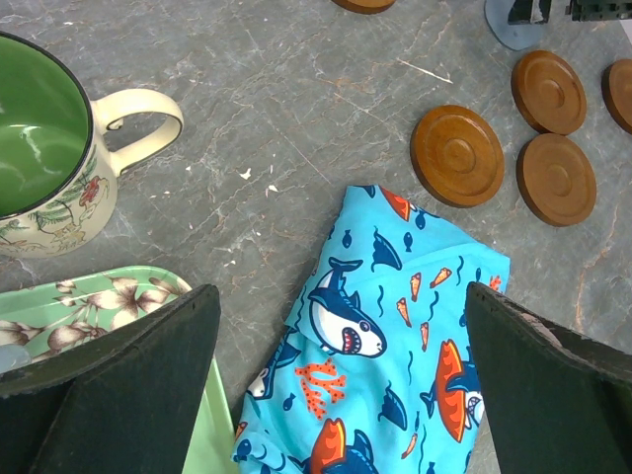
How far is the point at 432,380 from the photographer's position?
343 mm

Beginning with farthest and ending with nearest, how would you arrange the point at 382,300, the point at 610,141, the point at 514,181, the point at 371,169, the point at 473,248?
the point at 610,141 → the point at 514,181 → the point at 371,169 → the point at 473,248 → the point at 382,300

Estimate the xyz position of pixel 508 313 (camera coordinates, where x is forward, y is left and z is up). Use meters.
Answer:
(0.106, -0.049, -0.020)

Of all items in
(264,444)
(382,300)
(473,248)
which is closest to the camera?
(264,444)

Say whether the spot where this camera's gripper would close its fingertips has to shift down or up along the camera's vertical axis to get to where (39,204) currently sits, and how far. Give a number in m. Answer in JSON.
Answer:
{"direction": "up", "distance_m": 0.035}

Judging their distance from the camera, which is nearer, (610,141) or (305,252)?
(305,252)

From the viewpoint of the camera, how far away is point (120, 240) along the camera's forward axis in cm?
32.7

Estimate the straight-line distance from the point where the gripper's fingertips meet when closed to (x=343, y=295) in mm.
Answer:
178

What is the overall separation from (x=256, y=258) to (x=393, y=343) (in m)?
0.129

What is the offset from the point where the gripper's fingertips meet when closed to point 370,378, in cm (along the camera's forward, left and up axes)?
(17.0, -3.3, -8.8)

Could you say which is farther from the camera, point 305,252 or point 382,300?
point 305,252

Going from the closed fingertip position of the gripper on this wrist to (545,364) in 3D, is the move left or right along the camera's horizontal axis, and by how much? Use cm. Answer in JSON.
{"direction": "right", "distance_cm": 3.9}

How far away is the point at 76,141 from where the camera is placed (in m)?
0.319

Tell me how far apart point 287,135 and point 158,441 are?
31.6 centimetres

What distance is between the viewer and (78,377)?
0.075m

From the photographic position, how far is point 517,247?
0.440m

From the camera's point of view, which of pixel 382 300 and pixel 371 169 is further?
pixel 371 169

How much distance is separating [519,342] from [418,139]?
34.5 centimetres

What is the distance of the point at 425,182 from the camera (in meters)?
0.414

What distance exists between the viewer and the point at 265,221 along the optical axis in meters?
0.363

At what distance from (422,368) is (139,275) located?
0.227 metres

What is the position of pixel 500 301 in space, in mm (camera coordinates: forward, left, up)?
(114, -51, -18)

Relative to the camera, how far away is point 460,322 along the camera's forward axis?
357 millimetres

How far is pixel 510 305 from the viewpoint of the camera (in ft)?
0.359

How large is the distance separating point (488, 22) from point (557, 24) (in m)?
0.121

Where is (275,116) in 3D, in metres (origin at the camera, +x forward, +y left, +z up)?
(0.385, 0.036, 0.108)

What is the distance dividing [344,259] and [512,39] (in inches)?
14.69
